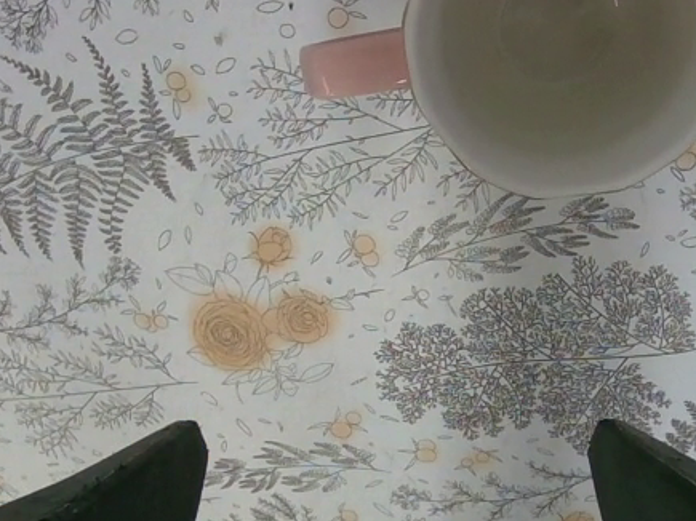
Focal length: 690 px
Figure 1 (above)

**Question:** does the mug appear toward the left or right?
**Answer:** right

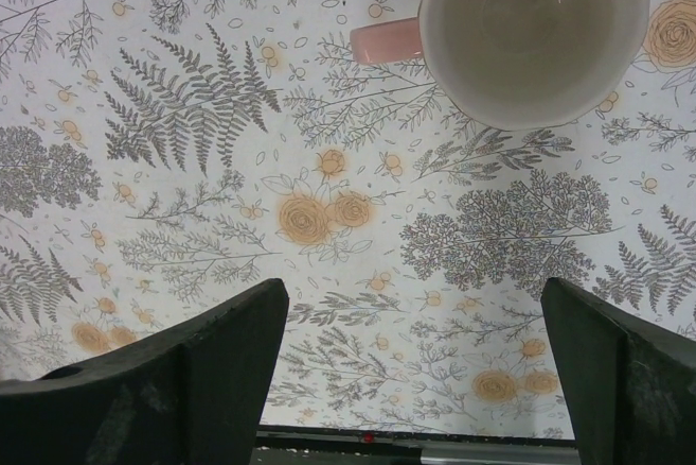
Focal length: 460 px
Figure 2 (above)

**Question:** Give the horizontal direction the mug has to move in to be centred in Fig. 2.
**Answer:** left

